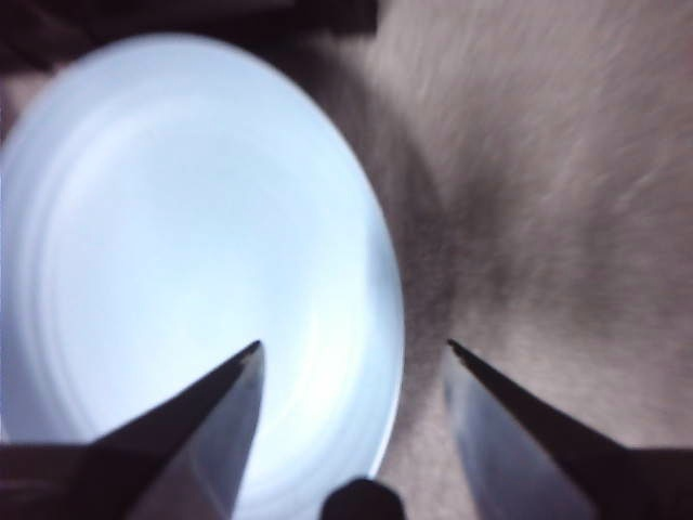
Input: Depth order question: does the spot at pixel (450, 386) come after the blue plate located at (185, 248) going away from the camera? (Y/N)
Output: N
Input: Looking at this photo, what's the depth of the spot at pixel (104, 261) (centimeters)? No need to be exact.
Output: I'd say 23 centimeters.
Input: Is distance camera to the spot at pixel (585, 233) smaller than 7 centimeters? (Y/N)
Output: N
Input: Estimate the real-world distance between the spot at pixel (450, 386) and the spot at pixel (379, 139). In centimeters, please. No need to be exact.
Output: About 10 centimeters, straight-line.
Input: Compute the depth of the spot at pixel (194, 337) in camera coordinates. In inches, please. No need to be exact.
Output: Somewhere near 8 inches.
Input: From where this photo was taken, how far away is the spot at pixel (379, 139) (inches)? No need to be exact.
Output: I'd say 7 inches.
